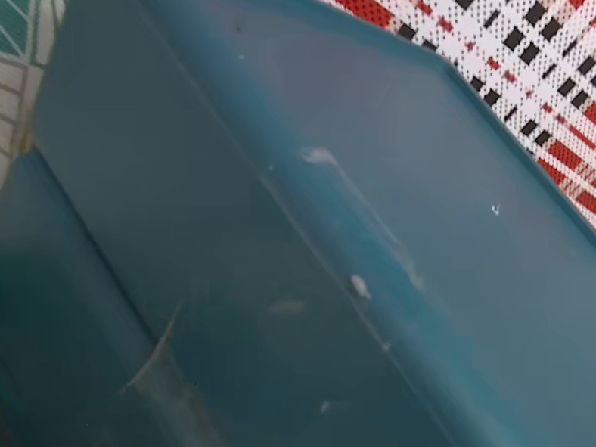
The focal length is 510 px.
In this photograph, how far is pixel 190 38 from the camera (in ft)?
0.43

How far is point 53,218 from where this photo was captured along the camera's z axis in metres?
0.18

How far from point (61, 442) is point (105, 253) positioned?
0.223 ft

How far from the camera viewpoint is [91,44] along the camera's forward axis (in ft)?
0.50

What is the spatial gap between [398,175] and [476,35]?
0.48m

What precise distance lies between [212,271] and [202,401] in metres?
0.03

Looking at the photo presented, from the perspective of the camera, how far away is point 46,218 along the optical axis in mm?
178

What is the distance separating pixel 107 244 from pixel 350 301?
8.1 centimetres

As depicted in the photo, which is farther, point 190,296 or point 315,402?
point 190,296

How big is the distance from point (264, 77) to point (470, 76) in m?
0.52

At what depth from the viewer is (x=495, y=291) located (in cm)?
12.9

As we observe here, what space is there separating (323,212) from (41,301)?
0.11 meters

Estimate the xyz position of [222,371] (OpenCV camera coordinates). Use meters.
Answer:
(-0.017, 0.034, 0.135)

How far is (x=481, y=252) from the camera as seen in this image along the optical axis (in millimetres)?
141

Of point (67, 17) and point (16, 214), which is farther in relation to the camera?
point (16, 214)

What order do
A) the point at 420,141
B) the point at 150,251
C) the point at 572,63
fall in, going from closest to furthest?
the point at 150,251 → the point at 420,141 → the point at 572,63

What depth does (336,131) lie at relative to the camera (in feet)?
0.46

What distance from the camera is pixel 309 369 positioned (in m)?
0.12

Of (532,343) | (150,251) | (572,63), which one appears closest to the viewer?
(532,343)

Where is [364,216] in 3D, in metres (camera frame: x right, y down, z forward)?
(0.015, -0.001, 0.112)

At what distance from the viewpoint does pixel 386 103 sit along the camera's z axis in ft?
0.58

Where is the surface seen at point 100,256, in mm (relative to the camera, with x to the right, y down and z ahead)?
(-51, 9, 166)

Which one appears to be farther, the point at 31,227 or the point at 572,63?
the point at 572,63
